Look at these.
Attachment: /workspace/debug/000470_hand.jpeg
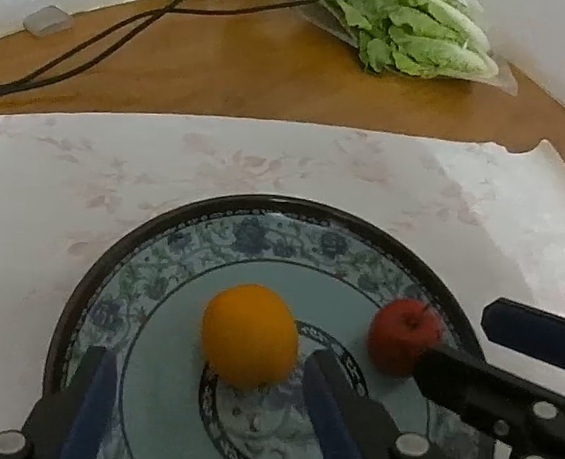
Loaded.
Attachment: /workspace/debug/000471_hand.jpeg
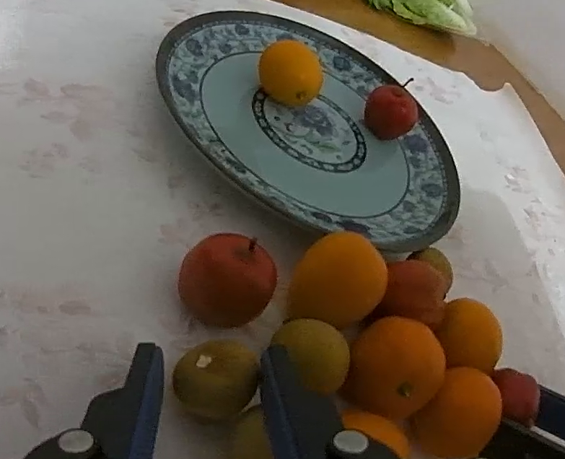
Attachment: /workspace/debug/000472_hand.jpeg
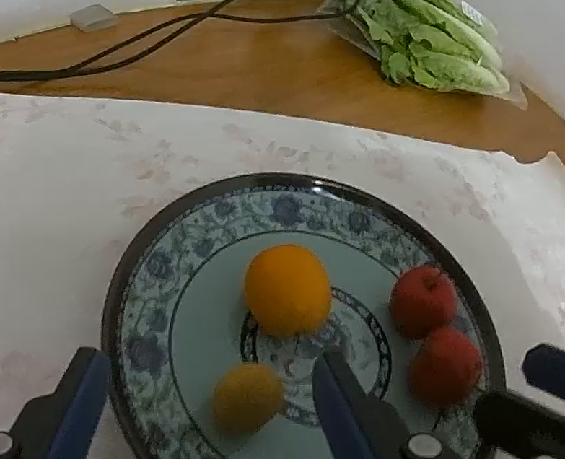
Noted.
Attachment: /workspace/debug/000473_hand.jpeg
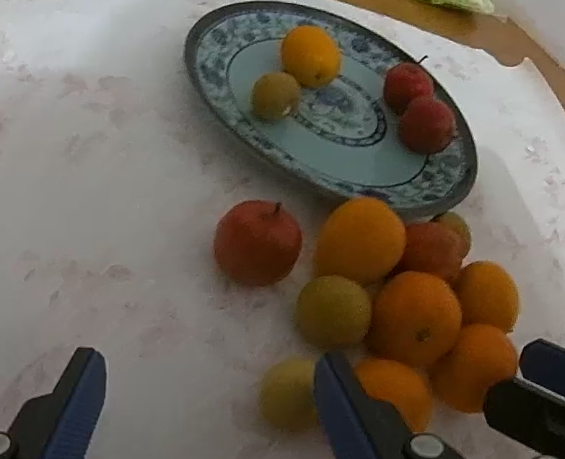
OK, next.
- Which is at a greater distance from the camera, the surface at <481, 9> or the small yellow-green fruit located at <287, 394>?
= surface at <481, 9>
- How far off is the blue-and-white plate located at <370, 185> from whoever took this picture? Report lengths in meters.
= 0.214
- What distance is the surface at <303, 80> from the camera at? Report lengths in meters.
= 0.234
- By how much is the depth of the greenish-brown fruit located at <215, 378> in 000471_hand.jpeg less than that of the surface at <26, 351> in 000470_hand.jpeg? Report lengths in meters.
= 0.027
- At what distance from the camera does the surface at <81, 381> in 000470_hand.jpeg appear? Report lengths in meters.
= 0.091
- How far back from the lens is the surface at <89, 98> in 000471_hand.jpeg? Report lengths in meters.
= 0.183
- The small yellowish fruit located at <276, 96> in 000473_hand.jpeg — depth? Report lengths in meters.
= 0.203
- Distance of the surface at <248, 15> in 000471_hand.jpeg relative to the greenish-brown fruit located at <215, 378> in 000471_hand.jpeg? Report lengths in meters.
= 0.223
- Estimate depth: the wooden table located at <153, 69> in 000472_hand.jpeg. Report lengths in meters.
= 0.307
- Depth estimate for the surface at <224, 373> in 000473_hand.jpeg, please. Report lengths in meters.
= 0.142
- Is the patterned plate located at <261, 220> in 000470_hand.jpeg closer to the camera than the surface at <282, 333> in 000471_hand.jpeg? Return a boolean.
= false
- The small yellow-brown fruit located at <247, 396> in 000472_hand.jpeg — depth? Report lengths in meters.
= 0.137
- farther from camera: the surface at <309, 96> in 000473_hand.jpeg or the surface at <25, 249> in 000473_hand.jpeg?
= surface at <309, 96> in 000473_hand.jpeg
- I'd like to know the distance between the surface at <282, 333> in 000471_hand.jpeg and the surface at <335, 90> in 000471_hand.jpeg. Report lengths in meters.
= 0.178
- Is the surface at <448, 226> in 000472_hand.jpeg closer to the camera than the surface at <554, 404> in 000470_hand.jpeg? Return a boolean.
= false
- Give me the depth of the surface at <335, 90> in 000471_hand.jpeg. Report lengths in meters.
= 0.266
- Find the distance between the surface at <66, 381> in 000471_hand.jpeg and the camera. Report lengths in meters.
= 0.113
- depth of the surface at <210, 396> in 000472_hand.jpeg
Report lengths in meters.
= 0.152
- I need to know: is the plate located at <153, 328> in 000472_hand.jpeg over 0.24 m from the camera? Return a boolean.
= false
